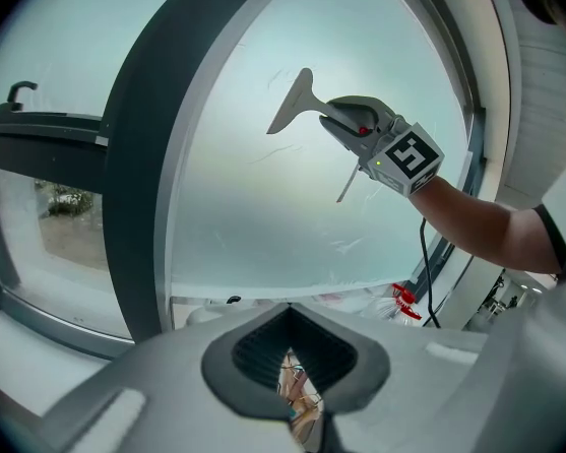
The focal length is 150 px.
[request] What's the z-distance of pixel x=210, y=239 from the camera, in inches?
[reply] 12.2 in
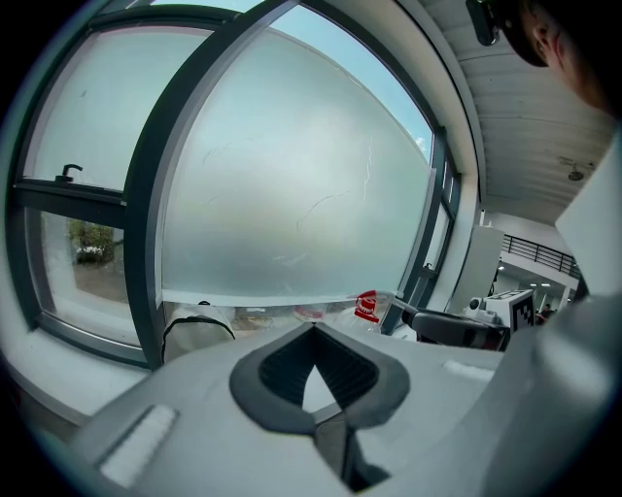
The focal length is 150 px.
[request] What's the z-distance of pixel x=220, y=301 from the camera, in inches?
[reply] 19.8 in
